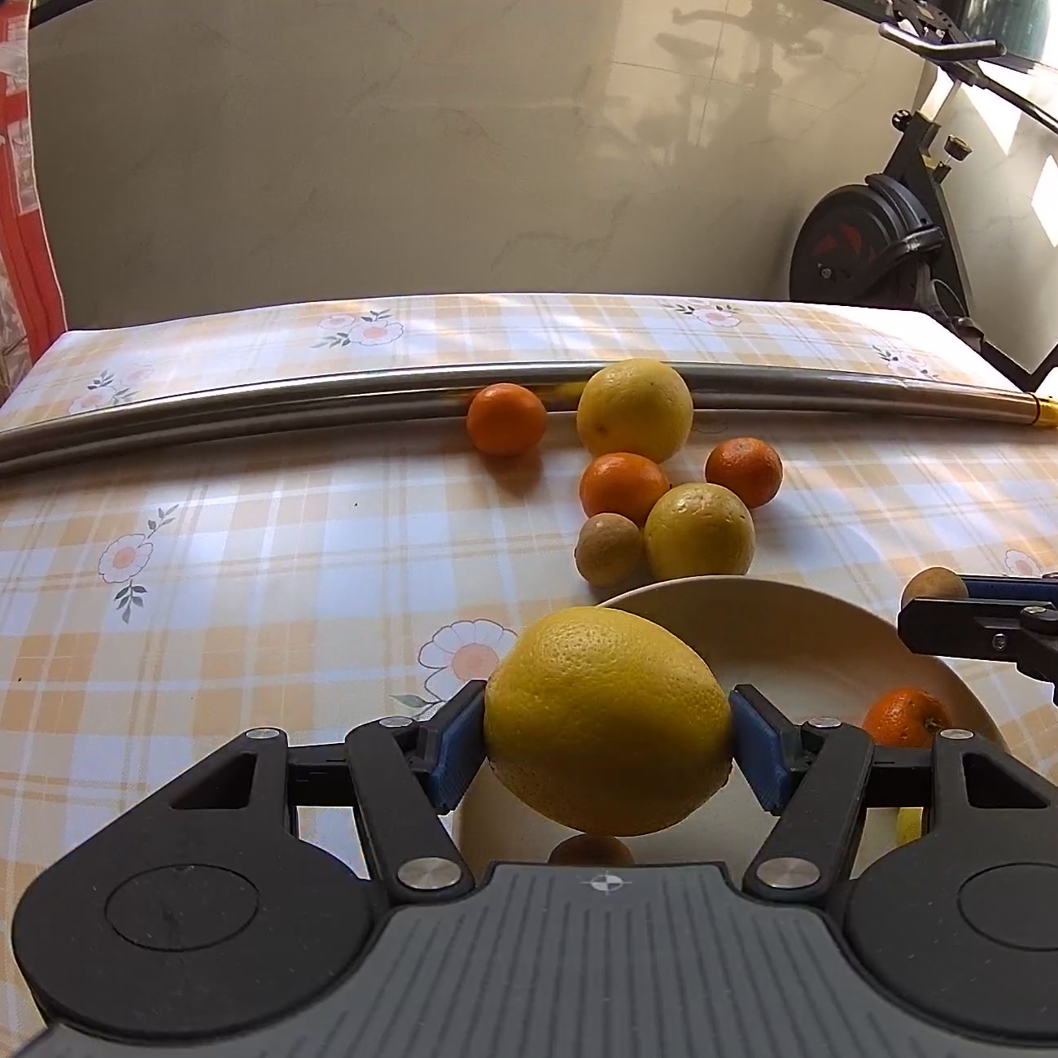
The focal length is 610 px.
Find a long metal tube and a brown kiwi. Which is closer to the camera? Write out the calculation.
Long metal tube: at (293, 400), depth ≈ 28.1 cm
Brown kiwi: at (609, 551), depth ≈ 24.1 cm
Comparison: 24.1 < 28.1
Closer to the camera: brown kiwi
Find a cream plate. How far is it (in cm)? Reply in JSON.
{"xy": [782, 627], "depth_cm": 23.1}
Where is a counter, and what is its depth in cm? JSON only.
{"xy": [211, 521], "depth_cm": 24.4}
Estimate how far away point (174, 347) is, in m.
0.352
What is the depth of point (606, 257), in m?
1.394
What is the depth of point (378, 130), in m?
1.020
